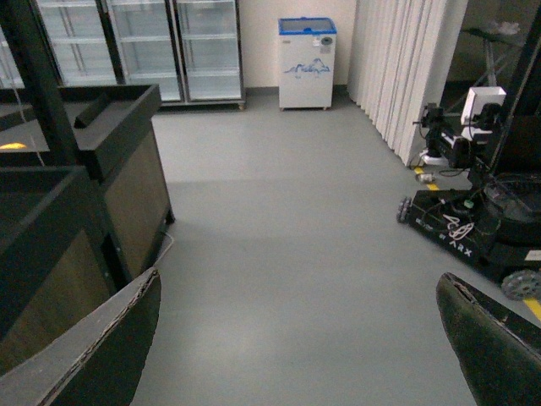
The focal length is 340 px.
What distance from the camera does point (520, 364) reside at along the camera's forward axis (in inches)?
2.78

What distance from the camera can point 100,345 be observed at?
70 millimetres

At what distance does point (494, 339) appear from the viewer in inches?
3.04

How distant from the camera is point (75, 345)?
2.68 inches

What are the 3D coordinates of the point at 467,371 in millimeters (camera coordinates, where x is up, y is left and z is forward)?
(-43, -51, 86)

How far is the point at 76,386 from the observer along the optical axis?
6.4cm

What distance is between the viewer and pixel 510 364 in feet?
0.239

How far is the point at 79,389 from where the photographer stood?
0.065 m

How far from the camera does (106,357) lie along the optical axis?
0.236 feet

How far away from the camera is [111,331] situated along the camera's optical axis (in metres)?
0.073
